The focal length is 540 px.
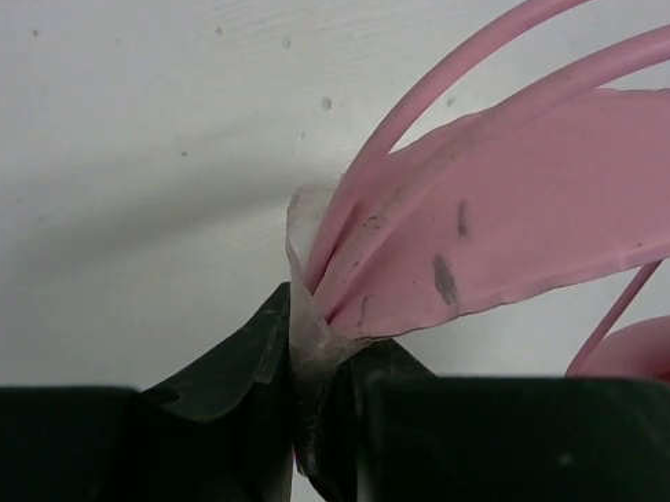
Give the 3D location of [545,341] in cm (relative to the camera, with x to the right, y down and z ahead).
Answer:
(16.1, 6.9, 41.1)

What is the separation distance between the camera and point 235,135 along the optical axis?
34.3 centimetres

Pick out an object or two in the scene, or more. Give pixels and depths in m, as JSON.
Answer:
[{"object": "pink headband", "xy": [556, 215], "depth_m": 0.093}]

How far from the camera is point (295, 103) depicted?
35.0cm

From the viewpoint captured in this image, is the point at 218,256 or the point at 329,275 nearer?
the point at 329,275

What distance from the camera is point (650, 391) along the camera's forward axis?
0.034m

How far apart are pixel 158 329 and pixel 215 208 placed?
0.278ft

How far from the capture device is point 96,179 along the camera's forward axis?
0.326m

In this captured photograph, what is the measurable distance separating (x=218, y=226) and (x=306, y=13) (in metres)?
0.150

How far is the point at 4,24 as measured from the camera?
307 mm

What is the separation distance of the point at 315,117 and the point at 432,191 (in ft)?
0.869

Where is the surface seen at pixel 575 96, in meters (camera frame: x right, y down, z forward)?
(0.045, -0.029, 0.100)

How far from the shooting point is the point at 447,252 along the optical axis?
0.096 metres

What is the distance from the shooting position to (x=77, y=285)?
1.080 feet

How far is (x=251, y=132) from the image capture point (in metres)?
0.345

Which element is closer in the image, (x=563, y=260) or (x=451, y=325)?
(x=563, y=260)

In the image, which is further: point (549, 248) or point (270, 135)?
point (270, 135)

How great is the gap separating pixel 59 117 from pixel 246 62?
0.118 meters
